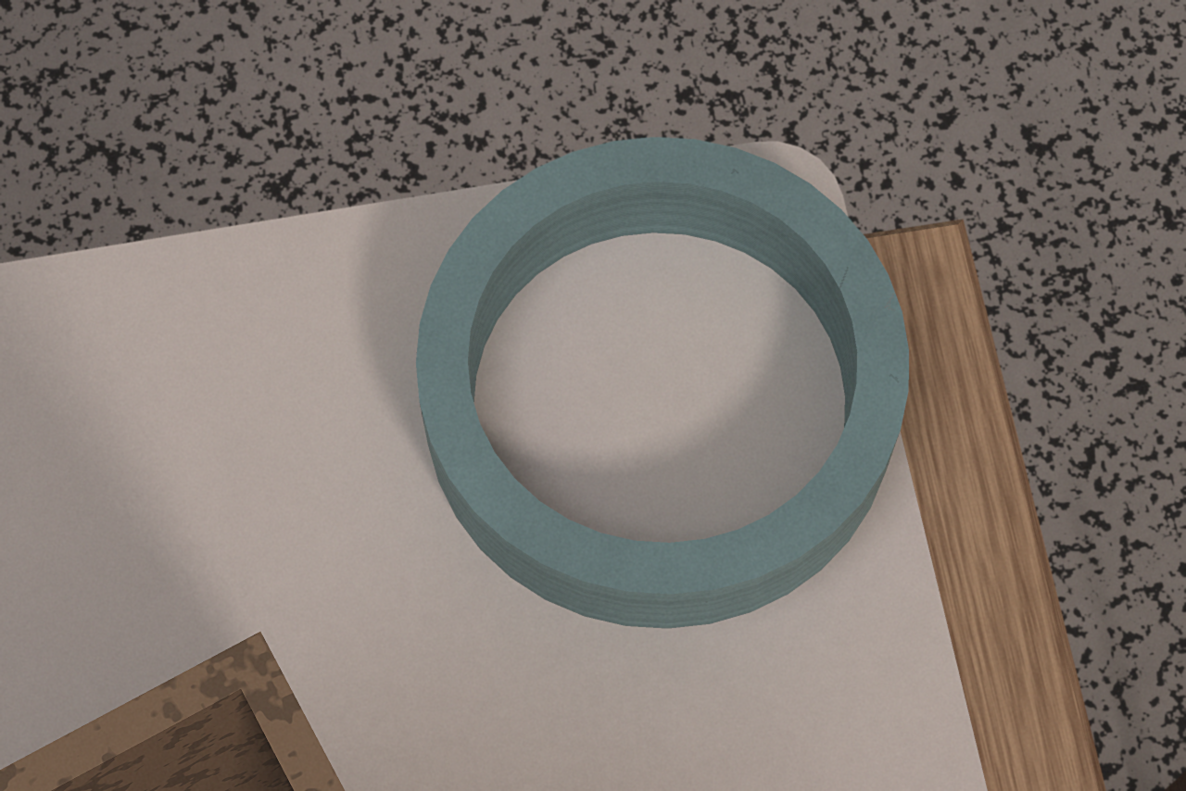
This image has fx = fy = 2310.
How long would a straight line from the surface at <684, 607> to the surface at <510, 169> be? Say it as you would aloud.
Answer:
One hundred nine centimetres
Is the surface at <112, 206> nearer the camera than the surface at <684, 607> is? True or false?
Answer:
False
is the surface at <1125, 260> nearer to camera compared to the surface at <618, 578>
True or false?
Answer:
False
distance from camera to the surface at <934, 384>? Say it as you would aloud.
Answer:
Forty-seven centimetres
